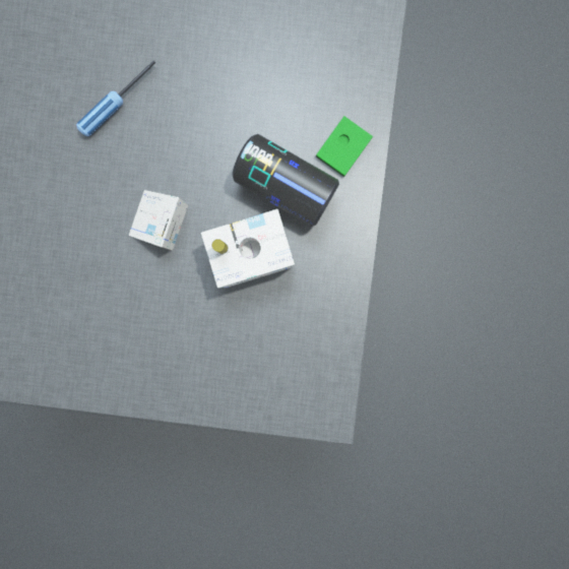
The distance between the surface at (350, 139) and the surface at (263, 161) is 5.2 inches.
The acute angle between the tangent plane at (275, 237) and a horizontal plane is 0 degrees.
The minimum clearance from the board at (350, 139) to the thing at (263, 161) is 0.9 inches.
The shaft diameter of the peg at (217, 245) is 0.6 inches.
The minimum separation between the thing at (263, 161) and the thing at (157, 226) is 2.7 inches.
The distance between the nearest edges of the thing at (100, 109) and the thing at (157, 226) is 3.9 inches.
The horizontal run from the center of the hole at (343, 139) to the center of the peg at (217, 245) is 8.4 inches.
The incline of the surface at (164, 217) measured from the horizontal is 36 degrees.
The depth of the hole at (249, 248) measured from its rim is 1.3 inches.
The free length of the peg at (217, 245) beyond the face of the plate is 1.2 inches.
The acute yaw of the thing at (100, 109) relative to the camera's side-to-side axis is 44 degrees.
